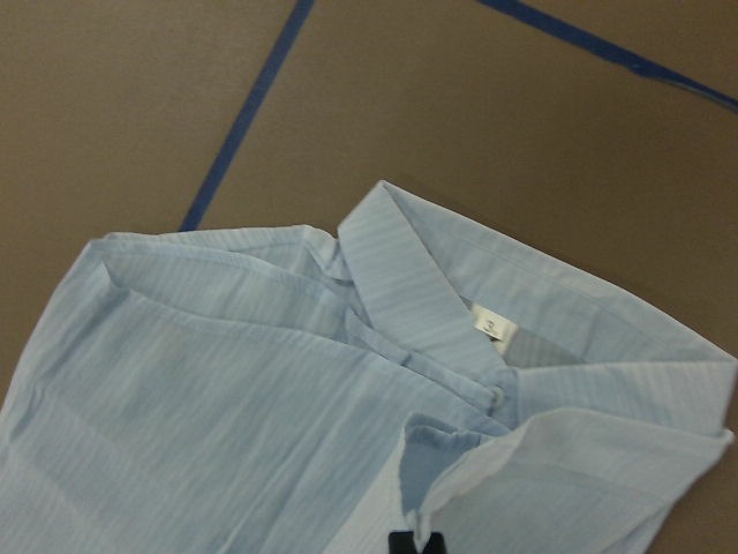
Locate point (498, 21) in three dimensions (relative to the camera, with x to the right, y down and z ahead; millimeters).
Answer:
(72, -142, 298)

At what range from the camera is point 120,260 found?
1.045ft

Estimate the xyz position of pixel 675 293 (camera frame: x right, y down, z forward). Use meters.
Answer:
(0.158, 0.010, 0.276)

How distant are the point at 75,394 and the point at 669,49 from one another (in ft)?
1.274

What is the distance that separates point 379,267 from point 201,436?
142 millimetres

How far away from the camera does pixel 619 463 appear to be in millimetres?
258

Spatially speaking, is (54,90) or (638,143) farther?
(54,90)

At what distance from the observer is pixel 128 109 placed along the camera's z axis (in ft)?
1.065

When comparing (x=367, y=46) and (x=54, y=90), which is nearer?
(x=367, y=46)

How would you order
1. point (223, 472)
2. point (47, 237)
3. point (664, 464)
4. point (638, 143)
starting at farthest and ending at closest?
point (47, 237) → point (223, 472) → point (638, 143) → point (664, 464)

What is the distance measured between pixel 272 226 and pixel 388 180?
2.80 inches

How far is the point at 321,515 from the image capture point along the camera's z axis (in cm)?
29.4

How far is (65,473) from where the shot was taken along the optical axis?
0.317 metres

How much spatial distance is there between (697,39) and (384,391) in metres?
0.251

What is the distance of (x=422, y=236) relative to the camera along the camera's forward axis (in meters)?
0.294

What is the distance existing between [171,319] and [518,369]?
7.81 inches

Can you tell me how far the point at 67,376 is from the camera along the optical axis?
1.049 ft

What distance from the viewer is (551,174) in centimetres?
28.9

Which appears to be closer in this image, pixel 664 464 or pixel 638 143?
pixel 664 464

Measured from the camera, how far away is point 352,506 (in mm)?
292

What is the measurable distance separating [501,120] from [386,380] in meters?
0.156

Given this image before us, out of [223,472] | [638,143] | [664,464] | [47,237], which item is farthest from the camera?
[47,237]

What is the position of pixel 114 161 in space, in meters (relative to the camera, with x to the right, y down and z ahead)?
(-0.156, -0.069, 0.324)
